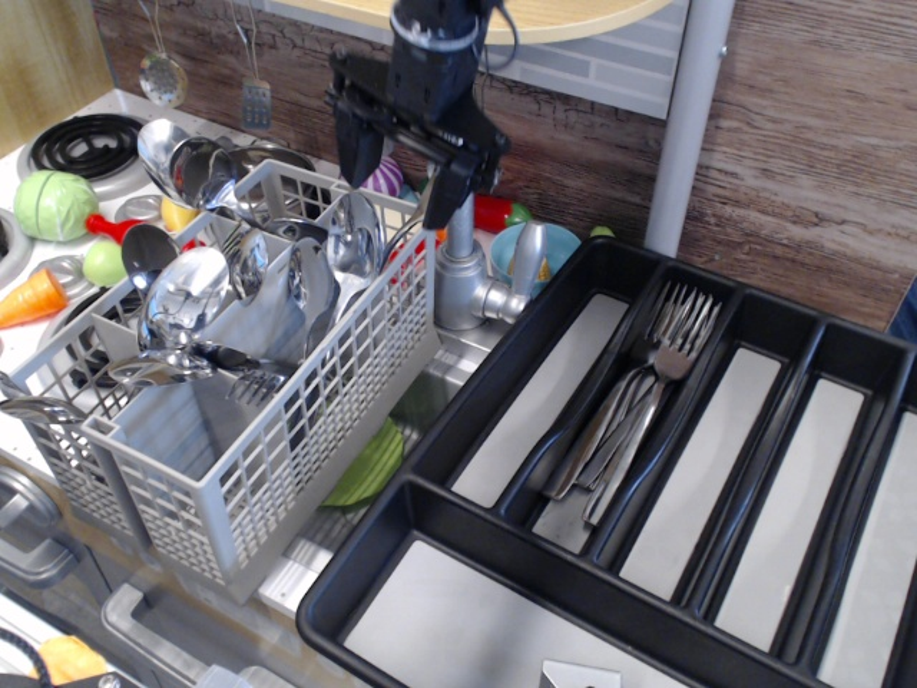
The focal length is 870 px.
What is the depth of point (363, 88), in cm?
43.9
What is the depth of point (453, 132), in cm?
42.0
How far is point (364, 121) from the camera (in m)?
0.45
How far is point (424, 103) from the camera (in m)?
0.41
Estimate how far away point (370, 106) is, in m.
0.44
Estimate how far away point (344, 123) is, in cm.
44.5
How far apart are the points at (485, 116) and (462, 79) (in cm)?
2.1
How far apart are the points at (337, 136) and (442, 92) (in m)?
0.07
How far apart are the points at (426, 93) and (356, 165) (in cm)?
8.4
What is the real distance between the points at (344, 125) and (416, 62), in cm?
6.5
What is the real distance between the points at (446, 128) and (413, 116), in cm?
1.7
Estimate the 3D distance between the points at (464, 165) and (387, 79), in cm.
5.5
